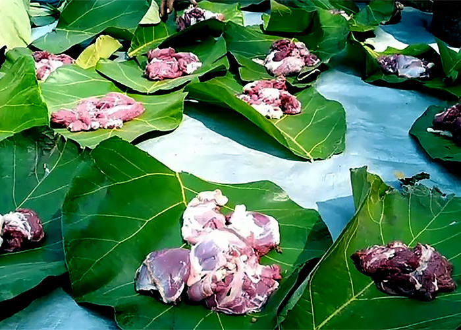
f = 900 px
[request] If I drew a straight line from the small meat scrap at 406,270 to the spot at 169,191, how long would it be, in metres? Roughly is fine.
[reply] 0.4 m
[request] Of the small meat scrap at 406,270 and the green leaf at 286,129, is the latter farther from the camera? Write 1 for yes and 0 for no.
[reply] 1
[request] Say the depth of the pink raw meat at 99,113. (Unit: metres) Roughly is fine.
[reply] 1.6 m
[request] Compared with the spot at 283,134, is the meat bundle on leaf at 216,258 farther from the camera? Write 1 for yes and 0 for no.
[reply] 0
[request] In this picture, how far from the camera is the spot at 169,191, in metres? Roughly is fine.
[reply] 1.3 m
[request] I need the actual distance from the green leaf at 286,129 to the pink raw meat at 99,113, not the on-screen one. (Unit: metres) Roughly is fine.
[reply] 0.3 m
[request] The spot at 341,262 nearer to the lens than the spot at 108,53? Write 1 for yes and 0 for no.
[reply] 1
